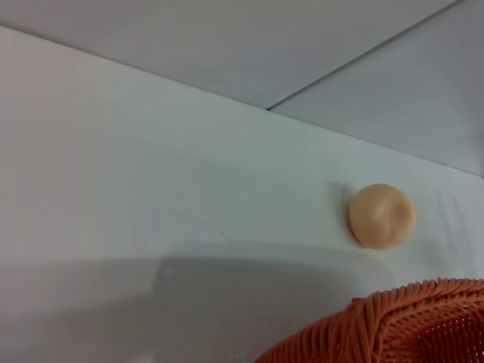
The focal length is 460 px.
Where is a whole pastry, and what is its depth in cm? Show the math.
Location: (382, 215)
Opposite edges: (377, 183), (381, 248)
Size in the image = sqrt((381 - 377)^2 + (248 - 183)^2) = 65 px
Real size ≈ 5.9 cm
Depth = focal length * real size / size in the image = 460 * 5.9 / 65 = 41.8 cm
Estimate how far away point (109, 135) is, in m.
0.276
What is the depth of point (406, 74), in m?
0.396
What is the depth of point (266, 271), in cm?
33.3
